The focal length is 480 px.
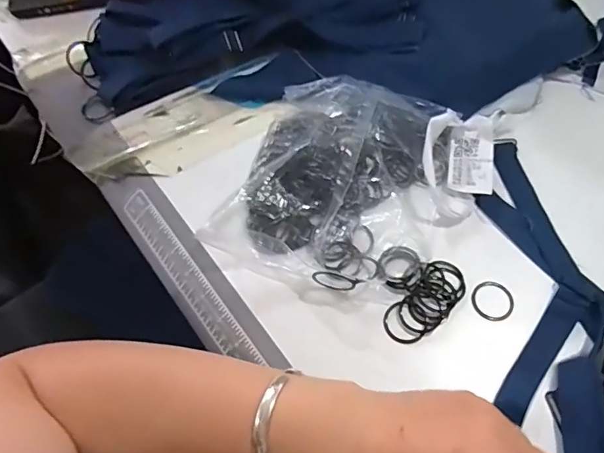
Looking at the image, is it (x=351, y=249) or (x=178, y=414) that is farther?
(x=351, y=249)

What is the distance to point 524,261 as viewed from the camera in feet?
1.300

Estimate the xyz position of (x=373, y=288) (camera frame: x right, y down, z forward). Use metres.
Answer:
(0.060, 0.051, 0.388)

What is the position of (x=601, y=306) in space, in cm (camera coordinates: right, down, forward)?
(24.1, 6.4, 35.7)

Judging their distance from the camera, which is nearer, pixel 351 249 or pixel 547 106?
pixel 351 249

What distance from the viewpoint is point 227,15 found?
0.536m

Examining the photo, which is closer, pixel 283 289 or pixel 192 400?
pixel 192 400

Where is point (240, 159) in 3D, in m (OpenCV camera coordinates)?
(-0.057, -0.063, 0.476)

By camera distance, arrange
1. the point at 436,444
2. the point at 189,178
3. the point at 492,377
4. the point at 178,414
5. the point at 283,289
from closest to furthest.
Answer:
the point at 436,444
the point at 178,414
the point at 492,377
the point at 283,289
the point at 189,178

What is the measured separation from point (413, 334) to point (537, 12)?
37.9cm

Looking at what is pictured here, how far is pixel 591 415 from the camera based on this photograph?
313 mm

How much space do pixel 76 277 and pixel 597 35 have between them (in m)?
0.643

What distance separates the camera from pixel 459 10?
50.3cm

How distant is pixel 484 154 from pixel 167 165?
0.296 meters

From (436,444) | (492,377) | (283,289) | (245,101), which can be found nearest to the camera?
(436,444)

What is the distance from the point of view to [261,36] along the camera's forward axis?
1.758ft

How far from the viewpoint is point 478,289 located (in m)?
0.384

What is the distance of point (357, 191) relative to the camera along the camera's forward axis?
437 millimetres

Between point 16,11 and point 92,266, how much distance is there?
0.305 metres

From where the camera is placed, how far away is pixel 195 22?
52.7cm

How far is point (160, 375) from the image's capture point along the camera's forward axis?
287 millimetres

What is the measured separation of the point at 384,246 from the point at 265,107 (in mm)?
201

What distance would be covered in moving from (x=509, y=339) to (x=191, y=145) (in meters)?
0.340
